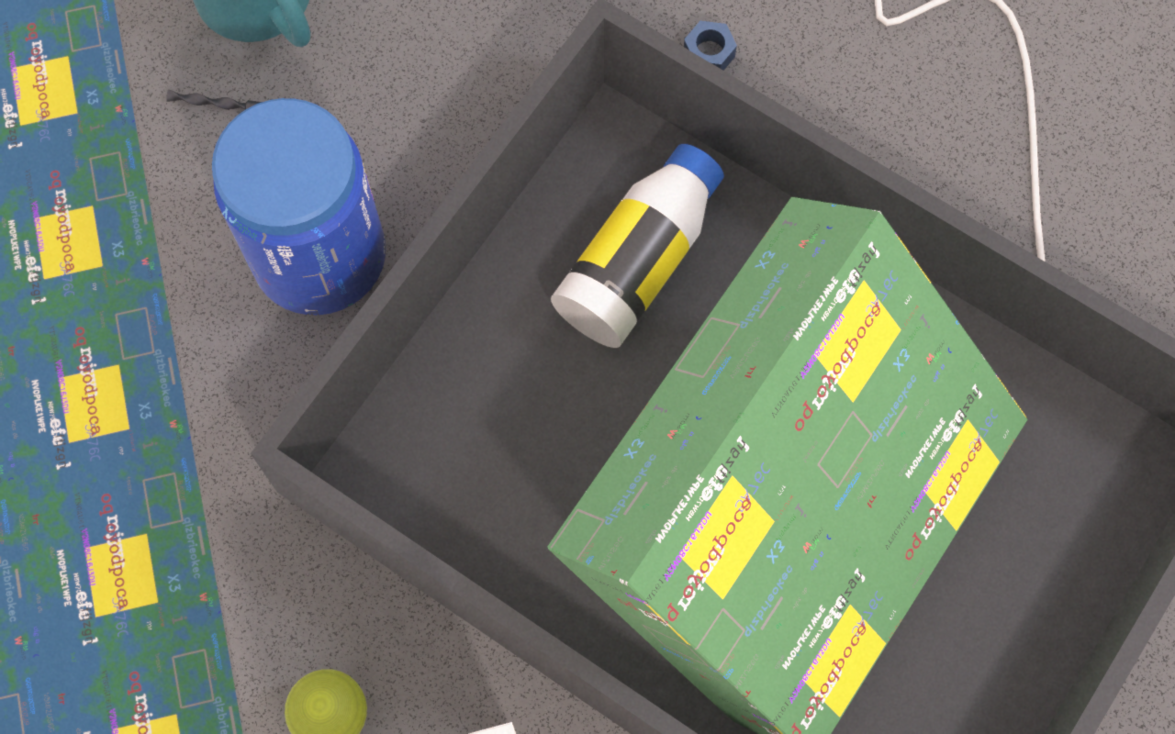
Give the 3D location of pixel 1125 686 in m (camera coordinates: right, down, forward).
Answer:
(0.270, 0.160, 0.885)

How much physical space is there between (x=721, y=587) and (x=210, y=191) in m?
0.386

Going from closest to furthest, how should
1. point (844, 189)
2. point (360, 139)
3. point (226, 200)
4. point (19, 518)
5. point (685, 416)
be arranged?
point (685, 416) → point (226, 200) → point (844, 189) → point (360, 139) → point (19, 518)

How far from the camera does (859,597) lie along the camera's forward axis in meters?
0.833

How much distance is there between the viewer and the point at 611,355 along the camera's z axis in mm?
939

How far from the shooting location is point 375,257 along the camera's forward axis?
930 millimetres

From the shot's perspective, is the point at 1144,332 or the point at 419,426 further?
the point at 419,426

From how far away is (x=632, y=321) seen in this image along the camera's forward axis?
36.02 inches

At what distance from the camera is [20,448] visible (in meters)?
1.887

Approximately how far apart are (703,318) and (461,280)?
0.434 ft

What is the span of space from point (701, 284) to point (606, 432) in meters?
0.098

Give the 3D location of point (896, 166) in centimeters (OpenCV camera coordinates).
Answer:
(17.1, -11.1, 97.6)

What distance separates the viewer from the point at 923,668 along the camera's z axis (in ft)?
2.904

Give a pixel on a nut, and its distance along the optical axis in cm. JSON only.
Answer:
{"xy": [715, 36], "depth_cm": 99.4}

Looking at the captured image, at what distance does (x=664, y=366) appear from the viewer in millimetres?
937

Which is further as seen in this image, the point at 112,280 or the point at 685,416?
the point at 112,280

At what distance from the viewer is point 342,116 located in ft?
3.241

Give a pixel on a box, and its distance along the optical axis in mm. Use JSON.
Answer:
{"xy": [796, 472], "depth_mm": 790}

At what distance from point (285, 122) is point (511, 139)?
0.118 metres
